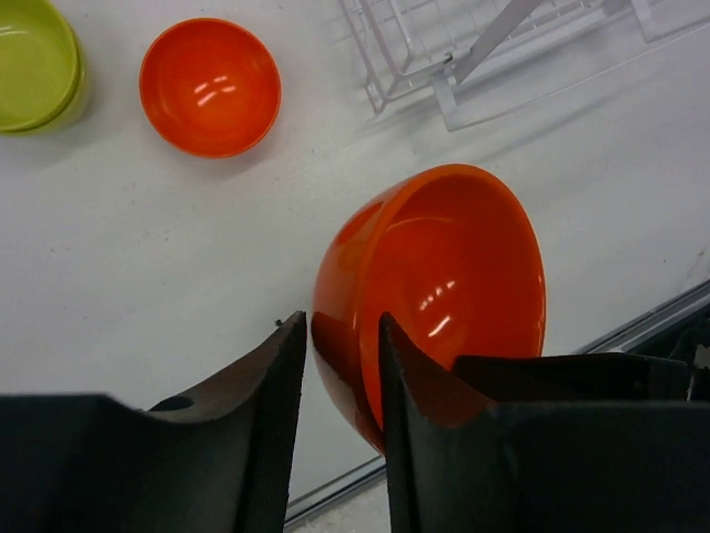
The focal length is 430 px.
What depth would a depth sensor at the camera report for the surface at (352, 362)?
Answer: around 13.1 centimetres
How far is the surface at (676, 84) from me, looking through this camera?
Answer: around 47.4 centimetres
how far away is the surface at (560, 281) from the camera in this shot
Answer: around 46.8 centimetres
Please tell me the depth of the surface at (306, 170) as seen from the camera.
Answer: around 42.3 centimetres
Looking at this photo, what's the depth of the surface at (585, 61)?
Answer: around 45.7 centimetres
